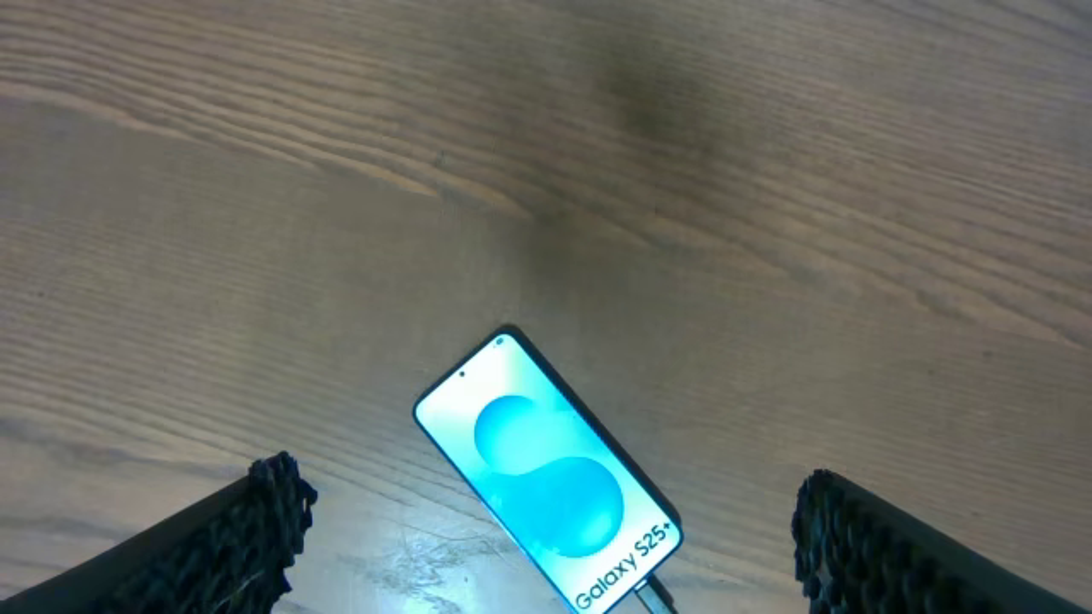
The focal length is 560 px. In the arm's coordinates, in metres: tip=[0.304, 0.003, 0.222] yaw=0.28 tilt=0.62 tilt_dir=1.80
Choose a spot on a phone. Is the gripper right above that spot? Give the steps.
Phone: pixel (555, 478)
Where the gripper would land: (533, 432)
Gap right in the image ≈ 0.012 m
Gap up in the image ≈ -0.025 m
Image right, in the arm's axes = (cos(yaw), sin(yaw)) = (cos(0.28), sin(0.28)) = (0.961, 0.276)
Image up, in the arm's axes = (-sin(yaw), cos(yaw)) = (-0.276, 0.961)
Move = gap right * image right + gap up * image up = 0.012 * (0.961, 0.276) + (-0.025) * (-0.276, 0.961) = (0.018, -0.021) m
Goal = tip + move = (0.304, 0.003) + (0.018, -0.021) = (0.322, -0.018) m
Length of the move = sqrt(0.018^2 + (-0.021)^2) = 0.028 m
Lined up (within 0.02 m)? 0.028 >= 0.02, so no
